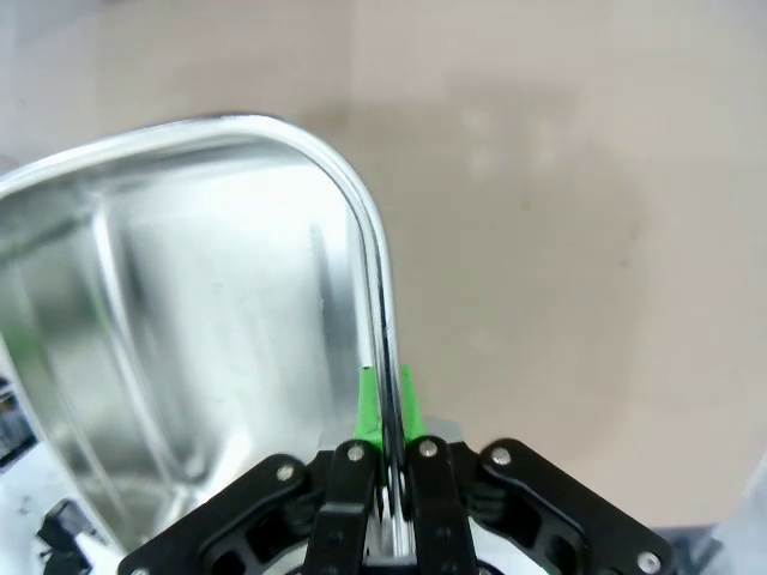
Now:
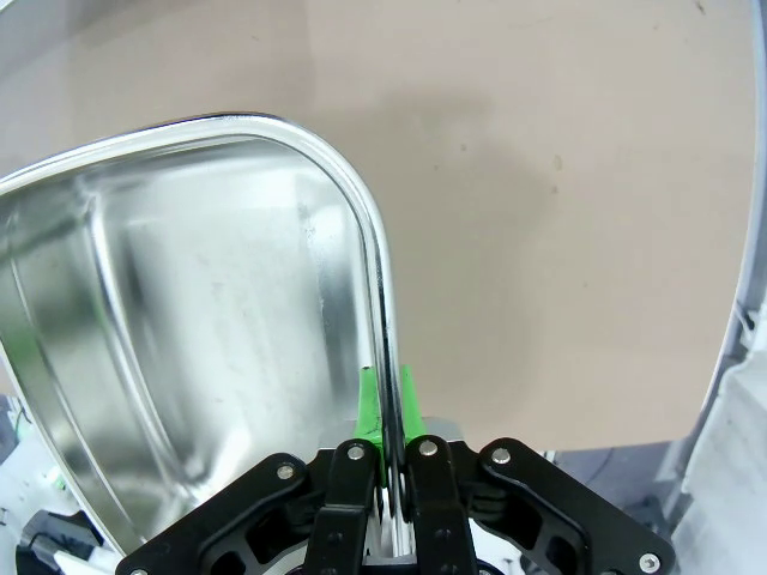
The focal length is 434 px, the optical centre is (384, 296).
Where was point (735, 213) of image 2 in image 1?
out of view
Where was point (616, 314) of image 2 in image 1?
[676, 402]
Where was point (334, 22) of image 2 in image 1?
[384, 44]
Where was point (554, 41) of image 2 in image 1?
[644, 83]
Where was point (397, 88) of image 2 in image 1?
[455, 129]
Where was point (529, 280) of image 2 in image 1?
[586, 361]
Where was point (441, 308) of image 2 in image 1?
[486, 382]
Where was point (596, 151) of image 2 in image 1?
[681, 221]
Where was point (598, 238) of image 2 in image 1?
[670, 321]
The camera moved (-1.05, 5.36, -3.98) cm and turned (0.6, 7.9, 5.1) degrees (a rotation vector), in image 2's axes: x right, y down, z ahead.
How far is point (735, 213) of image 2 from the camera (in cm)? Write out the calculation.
Same point in image 1: out of view, so can't triangulate
Depth ≈ 31.5 cm
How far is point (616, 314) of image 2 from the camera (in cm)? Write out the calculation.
Same point in image 1: (676, 402)
Lens distortion: too large to triangulate
Depth ≈ 35.8 cm
